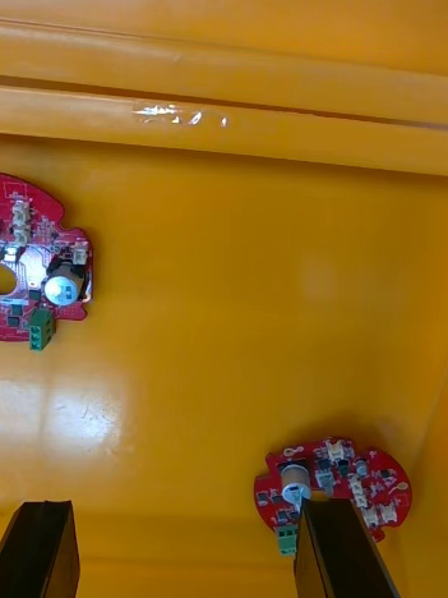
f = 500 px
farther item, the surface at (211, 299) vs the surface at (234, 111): surface at (211, 299)
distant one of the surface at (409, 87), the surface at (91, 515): surface at (91, 515)
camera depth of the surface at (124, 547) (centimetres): 32
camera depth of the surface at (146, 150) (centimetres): 22
